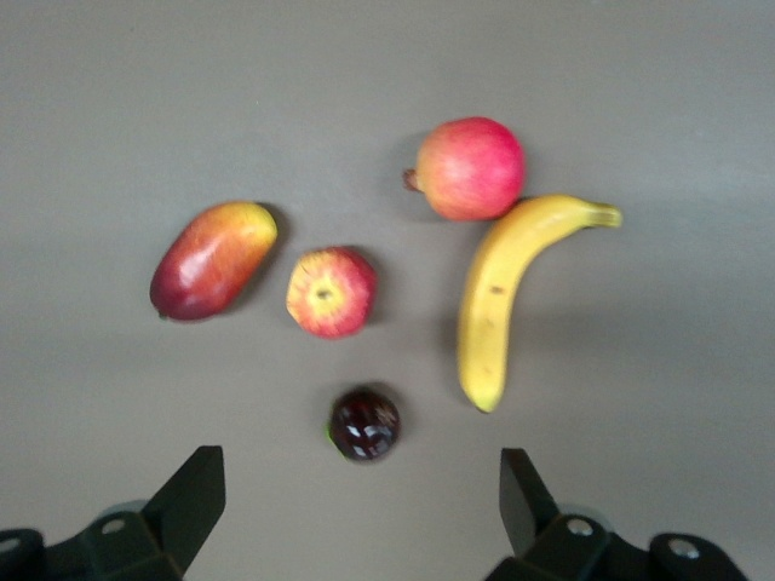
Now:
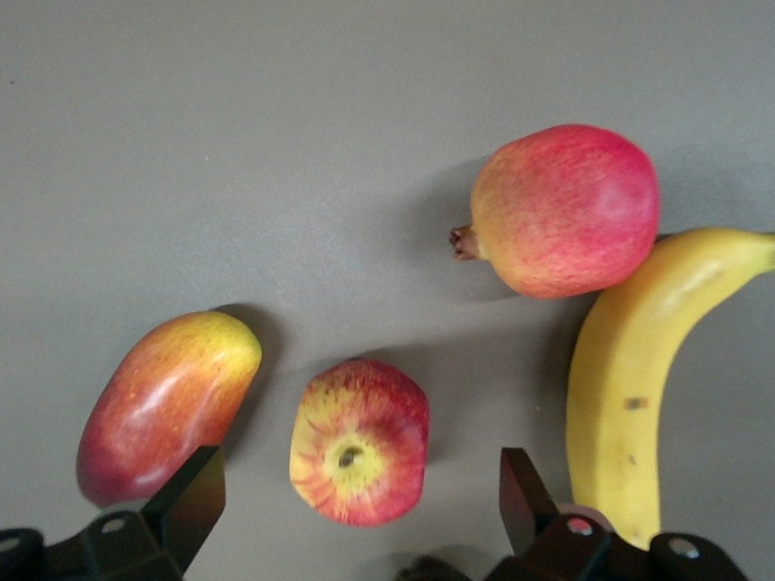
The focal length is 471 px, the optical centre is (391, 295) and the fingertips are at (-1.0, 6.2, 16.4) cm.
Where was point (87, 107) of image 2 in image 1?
[181, 55]
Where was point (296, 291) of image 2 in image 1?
[303, 199]
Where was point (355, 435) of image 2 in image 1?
[329, 280]
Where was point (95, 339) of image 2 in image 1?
[166, 212]
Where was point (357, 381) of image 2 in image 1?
[335, 251]
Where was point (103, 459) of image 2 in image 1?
[174, 280]
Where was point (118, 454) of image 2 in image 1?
[184, 278]
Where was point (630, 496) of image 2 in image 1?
[487, 347]
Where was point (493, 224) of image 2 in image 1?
[426, 168]
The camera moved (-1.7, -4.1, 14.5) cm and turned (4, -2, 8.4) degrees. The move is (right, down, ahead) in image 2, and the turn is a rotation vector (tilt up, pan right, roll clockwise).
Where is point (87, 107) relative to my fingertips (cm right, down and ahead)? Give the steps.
Same point in image 1: (181, 55)
Lens distortion: small
Corrected for the turn = (181, 55) rotated by (-4, 2, -8.4) degrees = (177, 128)
Parallax in x = 177 - 87 = 90 px
Pixels from centre = 177 - 391 = -214 px
Depth = (focal length · move right - pixels from centre · move ahead) / parallax = (471 · (-1.7) - (-214) · 14.5) / 90 = (-800.7 - (-3103)) / 90 = 2302.3 / 90 = 25.6 cm
Right of the camera ≈ -16.7 cm
Down from the camera ≈ -10.4 cm
From the fingertips = (right, down, depth) - fingertips = (-16.7, -10.4, 25.6) - (-1.0, 6.2, 16.4) = (-15.7, -16.6, 9.2) cm
Between the fingers? no
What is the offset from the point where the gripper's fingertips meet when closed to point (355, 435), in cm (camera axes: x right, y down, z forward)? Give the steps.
Same point in image 1: (329, 280)
Lens distortion: small
Corrected for the turn = (329, 280) rotated by (-4, 2, -8.4) degrees = (346, 321)
Parallax in y = 321 - 435 = -114 px
Pixels from centre = 321 - 295 = 26 px
Depth = (focal length · move down - pixels from centre · move ahead) / parallax = (471 · (-4.1) - 26 · 14.5) / (-114) = (-1931.1 - 377) / (-114) = -2308.1 / (-114) = 20.2 cm
Right of the camera = (x - centre x) · depth / focal length = (355 - 391) · 20.2 / 471 = -1.5 cm
Down from the camera = (y - centre y) · depth / focal length = (435 - 295) · 20.2 / 471 = 6.0 cm
From the fingertips = (right, down, depth) - fingertips = (-1.5, 6.0, 20.2) - (-1.0, 6.2, 16.4) = (-0.5, -0.2, 3.8) cm
Between the fingers? no
